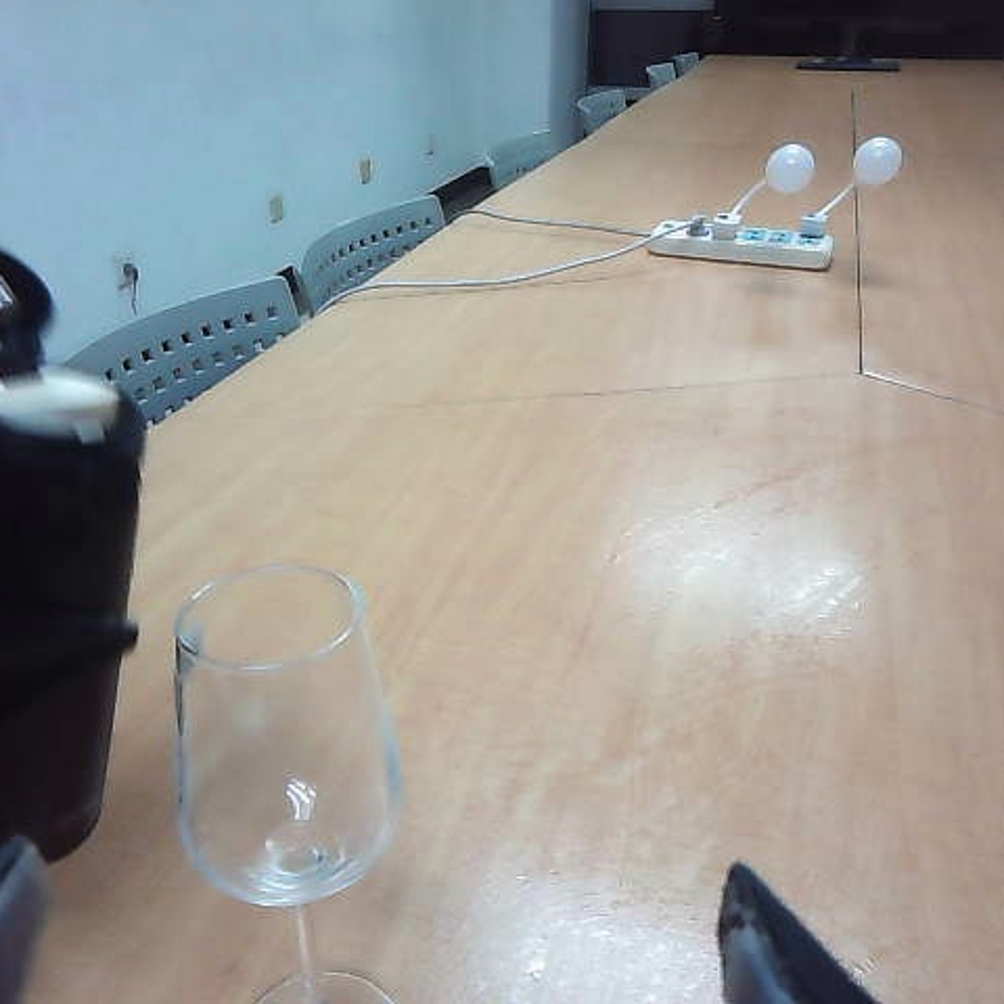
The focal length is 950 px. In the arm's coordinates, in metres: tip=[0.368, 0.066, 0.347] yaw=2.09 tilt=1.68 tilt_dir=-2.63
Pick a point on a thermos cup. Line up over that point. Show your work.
Thermos cup: pixel (32, 607)
Going straight down, the gripper lands: below the image
Gap right in the image ~ -0.149 m
Gap up in the image ~ 0.212 m
Image right, in the arm's axes = (cos(yaw), sin(yaw)) = (cos(2.09), sin(2.09)) = (-0.496, 0.868)
Image up, in the arm's axes = (-sin(yaw), cos(yaw)) = (-0.868, -0.496)
Move = gap right * image right + gap up * image up = -0.149 * (-0.496, 0.868) + 0.212 * (-0.868, -0.496) = (-0.110, -0.234) m
New position = tip + move = (0.368, 0.066) + (-0.110, -0.234) = (0.258, -0.168) m
Length of the move = sqrt((-0.110)**2 + (-0.234)**2) = 0.259 m
Already lined up (within 0.02 m)? 0.259 >= 0.02, so no
